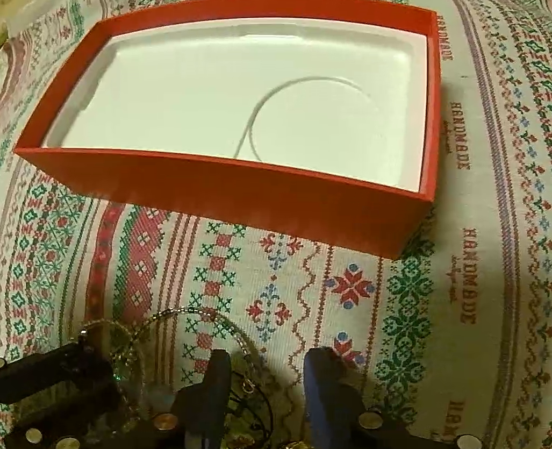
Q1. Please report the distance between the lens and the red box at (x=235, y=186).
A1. 107 millimetres

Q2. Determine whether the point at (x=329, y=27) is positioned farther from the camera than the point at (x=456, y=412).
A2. Yep

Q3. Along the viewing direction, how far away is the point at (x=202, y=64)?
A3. 141 millimetres

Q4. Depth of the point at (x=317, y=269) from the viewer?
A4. 133 millimetres

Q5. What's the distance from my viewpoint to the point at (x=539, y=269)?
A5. 110 millimetres

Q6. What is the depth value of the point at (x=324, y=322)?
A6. 125 millimetres

